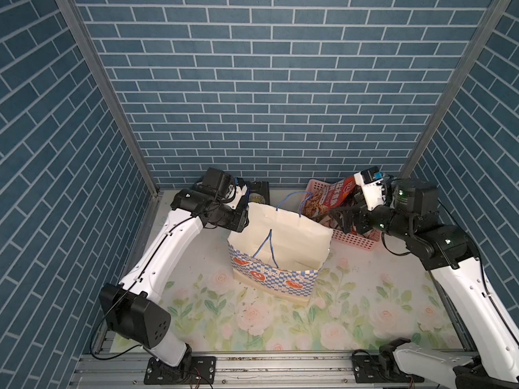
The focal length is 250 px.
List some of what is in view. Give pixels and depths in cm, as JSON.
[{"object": "aluminium corner frame post", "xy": [116, 101], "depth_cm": 92.0}]
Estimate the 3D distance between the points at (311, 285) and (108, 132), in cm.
87.7
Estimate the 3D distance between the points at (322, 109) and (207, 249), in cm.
70.6
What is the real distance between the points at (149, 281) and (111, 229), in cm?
61.5
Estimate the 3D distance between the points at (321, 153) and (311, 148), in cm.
5.4
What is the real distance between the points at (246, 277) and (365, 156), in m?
0.745
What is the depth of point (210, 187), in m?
0.598
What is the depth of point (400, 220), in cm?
52.2
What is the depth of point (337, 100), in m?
0.938
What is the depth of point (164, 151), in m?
1.109
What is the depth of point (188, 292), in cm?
90.8
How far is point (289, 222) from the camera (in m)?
0.797
